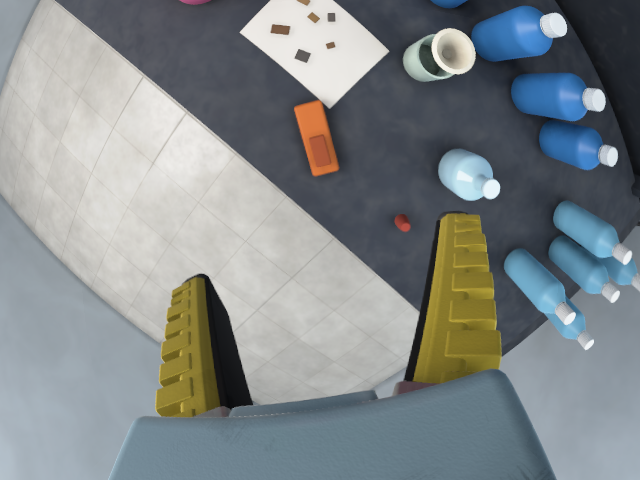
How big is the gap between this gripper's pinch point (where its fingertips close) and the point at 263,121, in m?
0.401

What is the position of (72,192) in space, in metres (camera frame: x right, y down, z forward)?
(-1.411, -0.271, 1.324)

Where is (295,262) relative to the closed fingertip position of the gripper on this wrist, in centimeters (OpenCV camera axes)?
(-12.3, 9.7, 135.9)

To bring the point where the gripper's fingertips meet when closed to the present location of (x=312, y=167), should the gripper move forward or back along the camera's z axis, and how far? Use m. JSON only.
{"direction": "forward", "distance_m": 0.346}

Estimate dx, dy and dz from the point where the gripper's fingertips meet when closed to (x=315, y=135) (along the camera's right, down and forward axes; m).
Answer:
(-0.009, -0.179, 0.322)

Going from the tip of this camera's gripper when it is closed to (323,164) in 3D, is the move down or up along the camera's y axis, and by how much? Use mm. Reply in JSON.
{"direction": "up", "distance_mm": 135}

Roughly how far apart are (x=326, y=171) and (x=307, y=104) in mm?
113

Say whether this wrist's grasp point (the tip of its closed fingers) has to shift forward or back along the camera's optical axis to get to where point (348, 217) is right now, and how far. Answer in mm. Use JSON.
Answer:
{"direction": "forward", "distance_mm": 402}

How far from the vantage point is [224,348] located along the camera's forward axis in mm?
98

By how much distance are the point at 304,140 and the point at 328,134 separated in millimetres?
39

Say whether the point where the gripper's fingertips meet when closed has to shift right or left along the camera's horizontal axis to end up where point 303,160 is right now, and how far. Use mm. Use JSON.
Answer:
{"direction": "left", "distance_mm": 29}

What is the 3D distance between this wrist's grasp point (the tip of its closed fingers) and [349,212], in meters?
0.406

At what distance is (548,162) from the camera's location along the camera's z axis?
48.5 centimetres

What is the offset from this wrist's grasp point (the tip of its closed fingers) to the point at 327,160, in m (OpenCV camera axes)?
(0.010, -0.141, 0.334)

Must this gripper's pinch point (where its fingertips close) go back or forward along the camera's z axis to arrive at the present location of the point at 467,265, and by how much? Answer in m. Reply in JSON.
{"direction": "back", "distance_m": 0.053}

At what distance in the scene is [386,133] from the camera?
477 mm

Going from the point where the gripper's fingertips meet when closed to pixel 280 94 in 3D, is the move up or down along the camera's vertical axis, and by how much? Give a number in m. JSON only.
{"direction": "up", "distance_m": 0.248}

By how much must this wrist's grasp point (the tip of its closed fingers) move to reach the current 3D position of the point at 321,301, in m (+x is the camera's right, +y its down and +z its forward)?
(0.006, 0.313, 1.461)

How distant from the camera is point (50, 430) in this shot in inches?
33.24

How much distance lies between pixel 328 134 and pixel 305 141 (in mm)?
38
